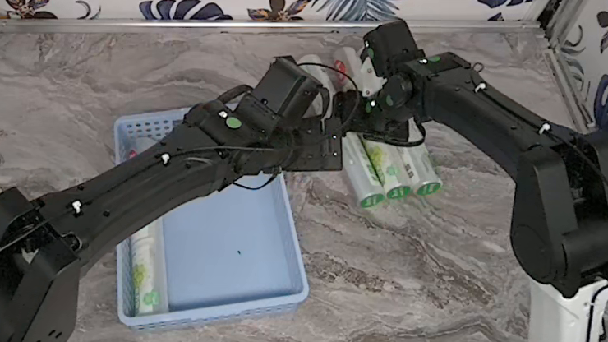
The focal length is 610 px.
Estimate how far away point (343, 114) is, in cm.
91.5
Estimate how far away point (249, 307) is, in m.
0.826
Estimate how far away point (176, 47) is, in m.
1.205
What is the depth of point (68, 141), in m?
1.069
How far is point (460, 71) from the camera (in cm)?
71.9
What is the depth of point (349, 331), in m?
0.864
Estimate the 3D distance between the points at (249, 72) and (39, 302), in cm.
75.5
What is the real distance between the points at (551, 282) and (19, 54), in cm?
99.3
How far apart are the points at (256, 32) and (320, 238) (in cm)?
46.0
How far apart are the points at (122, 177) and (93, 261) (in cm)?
7.4
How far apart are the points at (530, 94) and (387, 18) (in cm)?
31.6
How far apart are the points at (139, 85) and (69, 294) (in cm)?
69.5
